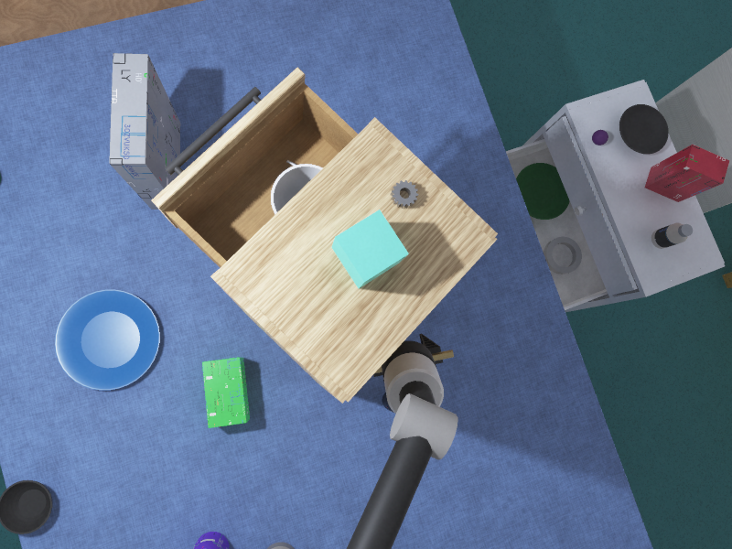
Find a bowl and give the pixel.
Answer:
(25, 507)

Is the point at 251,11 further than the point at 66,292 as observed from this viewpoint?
Yes

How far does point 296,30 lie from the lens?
1.30 meters

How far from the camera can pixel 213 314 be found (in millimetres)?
1183

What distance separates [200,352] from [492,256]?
0.64 meters

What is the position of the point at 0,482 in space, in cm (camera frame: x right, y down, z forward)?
(-119.6, 68.1, 191.9)

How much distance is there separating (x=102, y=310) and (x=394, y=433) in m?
0.76

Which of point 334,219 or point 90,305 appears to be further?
point 90,305

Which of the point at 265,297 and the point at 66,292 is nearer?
the point at 265,297

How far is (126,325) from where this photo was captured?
45.52 inches

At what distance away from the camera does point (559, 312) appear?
1.27 meters

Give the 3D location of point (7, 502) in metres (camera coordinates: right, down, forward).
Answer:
(-0.654, 0.417, 1.071)

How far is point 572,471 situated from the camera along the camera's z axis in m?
1.22

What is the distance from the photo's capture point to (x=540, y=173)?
180.9cm

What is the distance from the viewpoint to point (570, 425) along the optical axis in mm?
1237

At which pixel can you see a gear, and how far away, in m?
[406,188], 0.655 m

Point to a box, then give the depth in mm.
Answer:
(225, 392), 1085 mm

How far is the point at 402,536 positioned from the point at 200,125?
937mm

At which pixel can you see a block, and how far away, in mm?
[369,249], 592 mm

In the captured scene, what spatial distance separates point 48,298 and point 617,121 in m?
1.43

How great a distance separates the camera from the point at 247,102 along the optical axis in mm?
718
